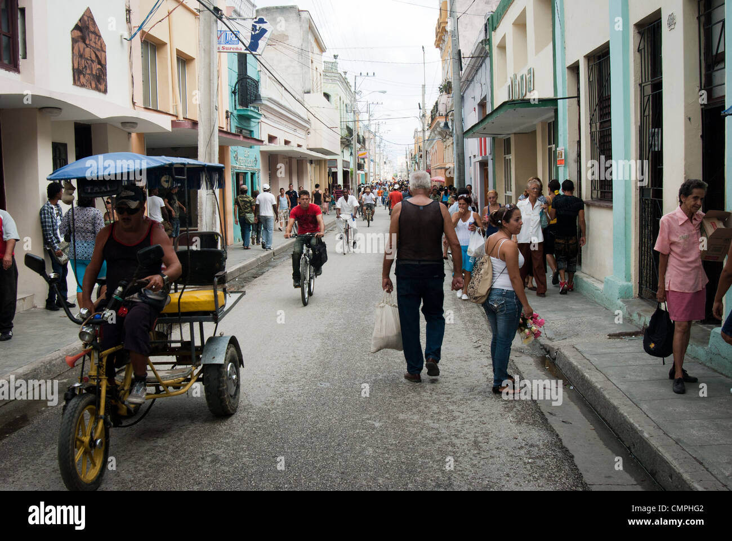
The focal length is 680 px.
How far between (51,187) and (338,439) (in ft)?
22.2

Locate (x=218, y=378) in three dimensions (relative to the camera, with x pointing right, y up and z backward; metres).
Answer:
(-1.12, -0.82, -5.13)

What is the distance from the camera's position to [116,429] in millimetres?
5242

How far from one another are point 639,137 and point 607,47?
206cm

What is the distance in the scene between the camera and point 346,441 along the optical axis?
15.8 ft

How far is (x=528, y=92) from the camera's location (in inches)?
631

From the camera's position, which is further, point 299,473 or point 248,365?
point 248,365

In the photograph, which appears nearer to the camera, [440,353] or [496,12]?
[440,353]

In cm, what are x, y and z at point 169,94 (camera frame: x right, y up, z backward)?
(-489, 435, -1681)

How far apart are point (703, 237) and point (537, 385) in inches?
83.2

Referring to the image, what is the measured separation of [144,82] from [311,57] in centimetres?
3015

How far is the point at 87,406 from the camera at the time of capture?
4.07 m

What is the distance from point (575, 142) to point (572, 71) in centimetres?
130

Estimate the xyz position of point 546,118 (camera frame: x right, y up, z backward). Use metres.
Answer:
(3.89, 3.27, -14.59)

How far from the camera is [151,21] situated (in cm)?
1541

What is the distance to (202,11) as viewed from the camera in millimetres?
13469

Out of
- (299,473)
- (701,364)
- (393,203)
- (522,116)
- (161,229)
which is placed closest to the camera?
(299,473)

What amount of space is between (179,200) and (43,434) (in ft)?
40.0

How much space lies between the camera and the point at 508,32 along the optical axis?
18.2 metres

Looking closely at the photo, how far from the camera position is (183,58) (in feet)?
60.4

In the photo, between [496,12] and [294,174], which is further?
[294,174]

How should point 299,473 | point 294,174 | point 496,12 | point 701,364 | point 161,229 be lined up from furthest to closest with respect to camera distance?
point 294,174 → point 496,12 → point 701,364 → point 161,229 → point 299,473

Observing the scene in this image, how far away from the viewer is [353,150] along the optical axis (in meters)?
63.7
